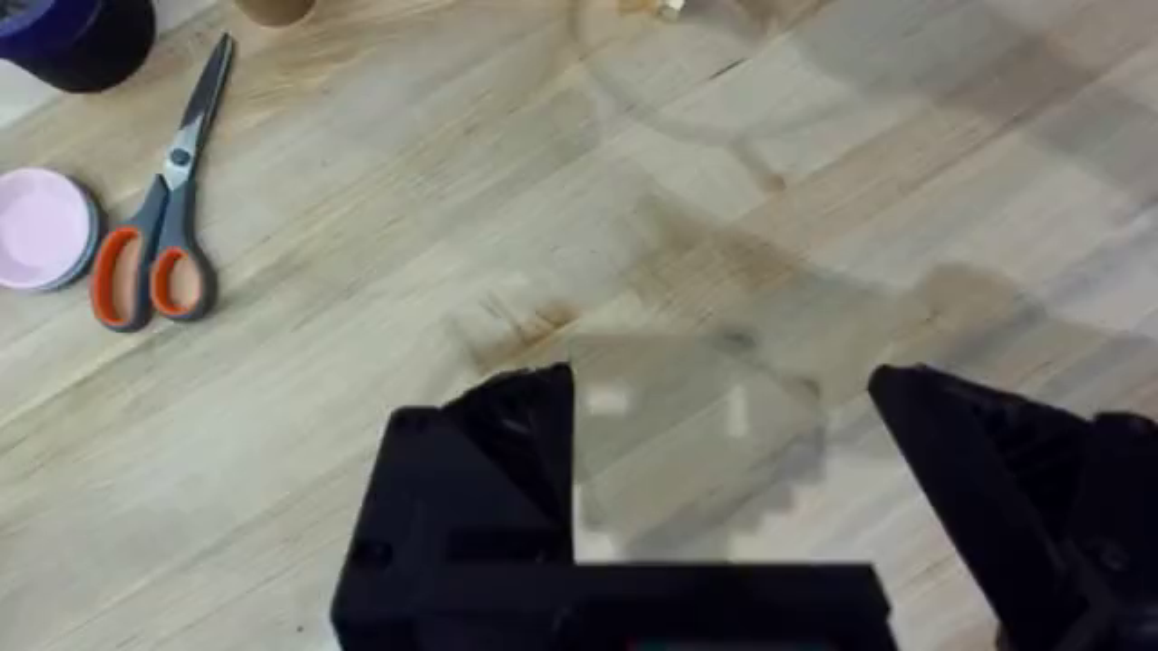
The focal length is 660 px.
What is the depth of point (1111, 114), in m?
0.433
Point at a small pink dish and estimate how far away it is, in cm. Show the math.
Pixel: (40, 225)
Endpoints: (52, 170), (52, 290)
Span in pixels = 290 - 170 = 120 px
Actual span ≈ 7.8 cm
Distance = focal length * actual span / span in pixels = 660 * 7.8 / 120 = 42.9 cm
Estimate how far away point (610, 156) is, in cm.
43.8
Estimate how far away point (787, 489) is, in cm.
41.4
